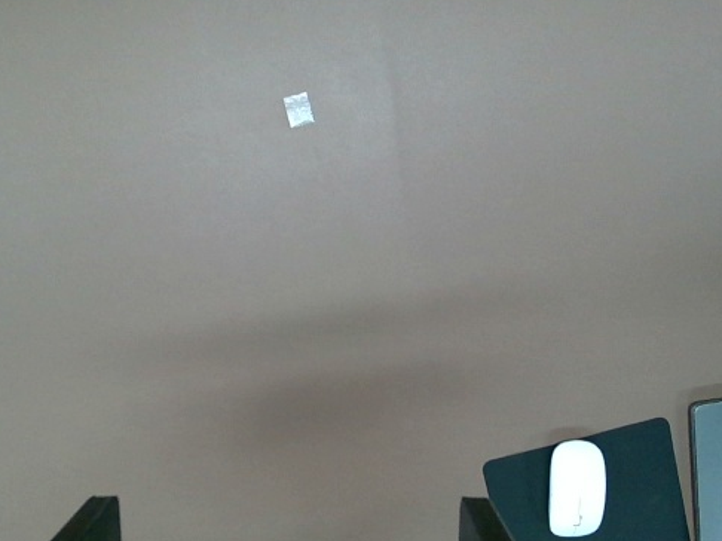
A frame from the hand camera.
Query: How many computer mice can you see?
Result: One
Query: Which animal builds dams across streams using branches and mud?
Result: Beavers build dams across streams using branches and mud.
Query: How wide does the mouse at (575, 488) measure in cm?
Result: 5.8 cm
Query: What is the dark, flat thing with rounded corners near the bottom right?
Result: A mouse pad
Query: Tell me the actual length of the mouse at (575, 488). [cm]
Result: 11.0 cm
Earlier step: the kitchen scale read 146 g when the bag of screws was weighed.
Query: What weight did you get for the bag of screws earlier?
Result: The bag of screws weighed 146 g.
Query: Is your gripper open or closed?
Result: Open
